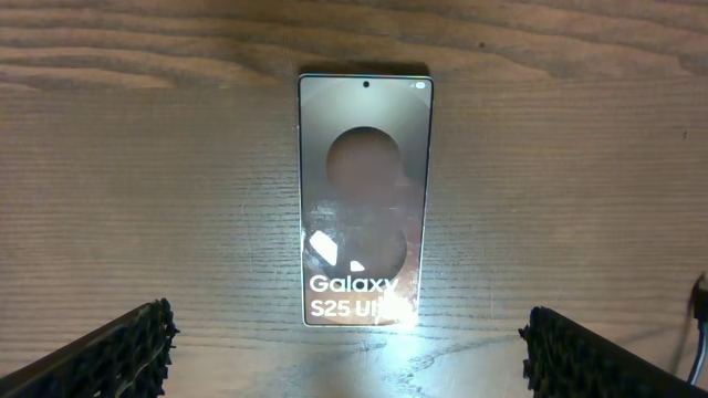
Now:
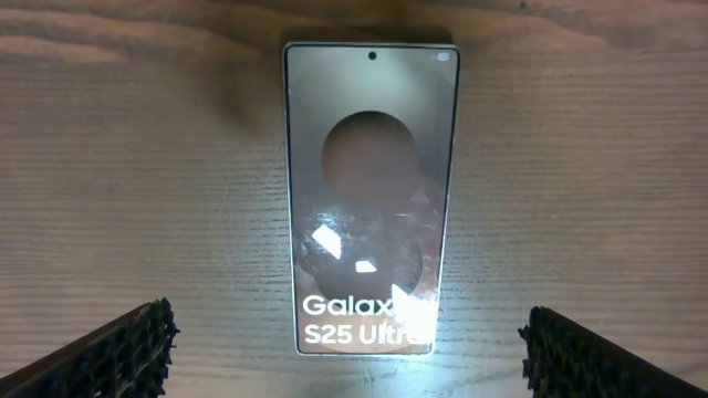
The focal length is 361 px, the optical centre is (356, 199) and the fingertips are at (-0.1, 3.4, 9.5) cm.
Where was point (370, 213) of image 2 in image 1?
[364, 208]
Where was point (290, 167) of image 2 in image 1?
[301, 171]
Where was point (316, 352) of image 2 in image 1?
[320, 323]
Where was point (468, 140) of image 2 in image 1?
[442, 150]
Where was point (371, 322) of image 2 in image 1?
[365, 298]
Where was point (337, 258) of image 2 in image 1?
[338, 244]
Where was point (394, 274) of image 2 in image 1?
[383, 258]
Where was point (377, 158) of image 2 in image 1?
[370, 164]
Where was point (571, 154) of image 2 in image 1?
[524, 160]
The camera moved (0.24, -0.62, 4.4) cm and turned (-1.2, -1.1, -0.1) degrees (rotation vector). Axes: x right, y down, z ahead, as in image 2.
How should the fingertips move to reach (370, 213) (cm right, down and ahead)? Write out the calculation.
In image 1: (364, 208)
Lens distortion: small, but the parallax is too slight for a reliable depth
Estimated depth ≈ 17.4 cm
Right of the camera = (x - centre x) · depth / focal length = (370 - 356) · 17.4 / 361 = 0.7 cm
Down from the camera = (y - centre y) · depth / focal length = (213 - 199) · 17.4 / 361 = 0.7 cm
Offset = (right, down, depth) - fingertips = (0.7, 0.7, 17.4) - (-0.1, 3.4, 9.5) = (0.8, -2.7, 7.9) cm
Is that point where the fingertips would close? no
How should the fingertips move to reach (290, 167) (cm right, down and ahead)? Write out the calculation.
In image 1: (301, 171)
Lens distortion: small
Without the rotation = (301, 171) rotated by (1.2, 1.1, 0.1) degrees = (308, 163)
Parallax in x = 308 - 290 = 18 px
Pixels from centre = 308 - 356 = -48 px
Depth = (focal length · move right - pixels from centre · move ahead) / parallax = (361 · 0.24 - (-48) · 4.4) / 18 = (86.64 - (-211.2)) / 18 = 297.84 / 18 = 16.5 cm
Right of the camera = (x - centre x) · depth / focal length = (290 - 356) · 16.5 / 361 = -3.0 cm
Down from the camera = (y - centre y) · depth / focal length = (167 - 199) · 16.5 / 361 = -1.5 cm
Offset = (right, down, depth) - fingertips = (-3.0, -1.5, 16.5) - (-0.1, 3.4, 9.5) = (-2.9, -4.9, 7.0) cm
Is that point where the fingertips would close? no
